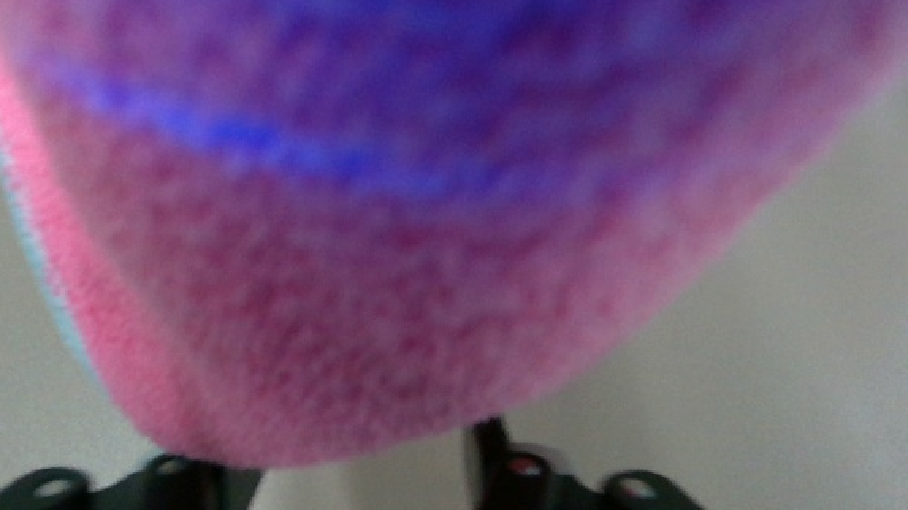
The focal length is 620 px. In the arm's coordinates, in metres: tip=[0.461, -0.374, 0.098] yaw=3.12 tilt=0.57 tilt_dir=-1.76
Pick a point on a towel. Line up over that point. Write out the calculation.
Towel: at (377, 95)
Where the gripper would land: (367, 409)
Offset right in the image: about -0.002 m
Offset up in the image: about 0.043 m
Image right, in the arm's axes = (cos(yaw), sin(yaw)) = (cos(3.12), sin(3.12)) = (-1.000, 0.022)
Image up, in the arm's axes = (-sin(yaw), cos(yaw)) = (-0.022, -1.000)
Move = offset right * image right + offset up * image up = -0.002 * (-1.000, 0.022) + 0.043 * (-0.022, -1.000) = (0.001, -0.043) m
Goal = tip + move = (0.461, -0.374) + (0.001, -0.043) = (0.462, -0.417) m
Length of the move = sqrt(0.001^2 + (-0.043)^2) = 0.043 m
Lined up to begin with (within 0.02 m)? 0.043 >= 0.02, so no
